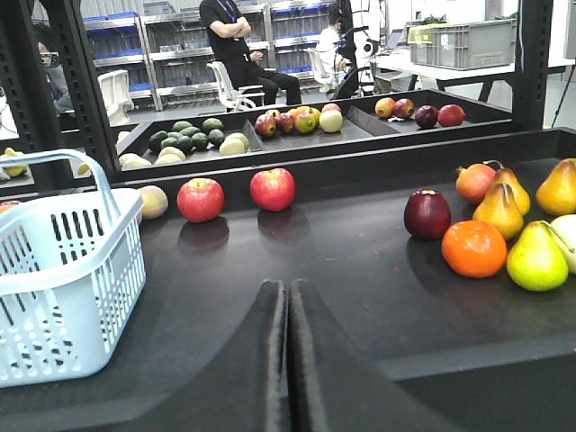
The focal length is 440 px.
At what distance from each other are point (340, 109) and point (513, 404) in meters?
1.485

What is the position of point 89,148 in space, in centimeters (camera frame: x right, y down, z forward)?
(-43.9, -12.2, 100.5)

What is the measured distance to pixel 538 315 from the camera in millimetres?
536

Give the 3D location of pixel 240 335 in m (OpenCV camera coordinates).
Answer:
(-0.009, 0.026, 0.087)

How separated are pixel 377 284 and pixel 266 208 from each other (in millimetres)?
362

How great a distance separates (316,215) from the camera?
904mm

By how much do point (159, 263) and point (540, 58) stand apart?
0.955m

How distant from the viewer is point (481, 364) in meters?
0.378

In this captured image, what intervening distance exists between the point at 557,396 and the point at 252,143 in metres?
1.170

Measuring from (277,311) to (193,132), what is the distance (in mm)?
1593

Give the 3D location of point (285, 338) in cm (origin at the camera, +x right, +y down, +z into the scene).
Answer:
(0.0, 3.1, 10.2)

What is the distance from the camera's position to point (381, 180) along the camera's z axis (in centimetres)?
105.7

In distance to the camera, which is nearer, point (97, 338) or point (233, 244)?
point (97, 338)

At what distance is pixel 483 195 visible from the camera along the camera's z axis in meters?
0.822

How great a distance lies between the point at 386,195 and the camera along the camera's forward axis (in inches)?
37.83

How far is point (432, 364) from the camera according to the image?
0.387m

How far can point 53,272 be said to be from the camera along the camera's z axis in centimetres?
43.9

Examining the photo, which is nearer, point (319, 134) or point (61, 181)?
point (61, 181)

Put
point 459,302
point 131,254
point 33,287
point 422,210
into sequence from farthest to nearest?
point 422,210
point 131,254
point 459,302
point 33,287

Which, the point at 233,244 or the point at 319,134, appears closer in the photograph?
the point at 233,244

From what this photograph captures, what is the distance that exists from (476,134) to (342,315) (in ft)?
2.550

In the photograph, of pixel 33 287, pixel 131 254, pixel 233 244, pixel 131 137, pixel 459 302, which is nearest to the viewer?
pixel 33 287

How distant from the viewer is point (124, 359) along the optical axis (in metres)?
0.538
